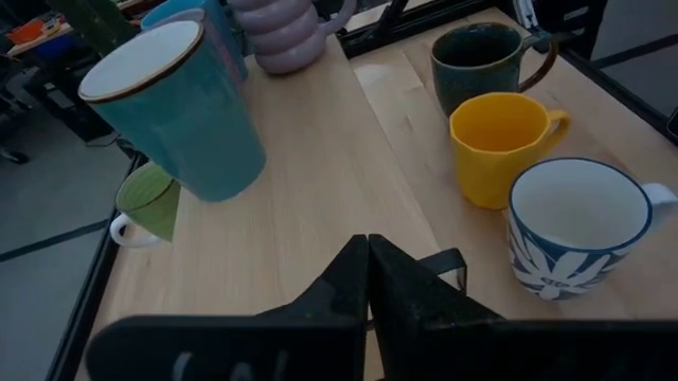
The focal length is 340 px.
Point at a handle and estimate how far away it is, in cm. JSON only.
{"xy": [121, 221], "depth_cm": 41.6}
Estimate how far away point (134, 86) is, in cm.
20.3
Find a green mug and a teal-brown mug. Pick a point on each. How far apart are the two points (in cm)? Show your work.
Green mug: at (146, 197), depth ≈ 41.8 cm
Teal-brown mug: at (479, 51), depth ≈ 42.7 cm
Gap across the image ≈ 45.0 cm
Depth gap = 42.7 − 41.8 = 0.9 cm
Total distance = √(gap across the image² + depth gap²) = √(45.0² + 0.9²) = 45.0 cm
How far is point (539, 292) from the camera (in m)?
0.30
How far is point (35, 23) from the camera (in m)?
2.52
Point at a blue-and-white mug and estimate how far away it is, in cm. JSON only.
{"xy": [585, 212], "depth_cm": 25.8}
